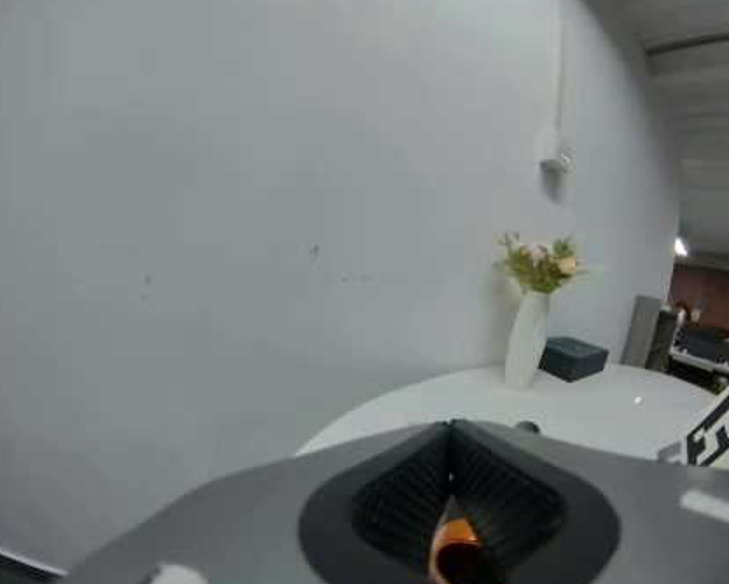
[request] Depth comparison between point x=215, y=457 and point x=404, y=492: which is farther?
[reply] Point x=215, y=457.
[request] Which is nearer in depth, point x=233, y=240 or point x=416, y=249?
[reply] Point x=233, y=240.
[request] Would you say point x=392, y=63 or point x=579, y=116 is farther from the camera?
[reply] Point x=579, y=116.
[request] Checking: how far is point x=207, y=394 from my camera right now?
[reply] Around 15.3 inches.
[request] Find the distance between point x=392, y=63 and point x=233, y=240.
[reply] Around 15.2 inches.
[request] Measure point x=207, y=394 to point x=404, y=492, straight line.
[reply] Around 16.7 inches.
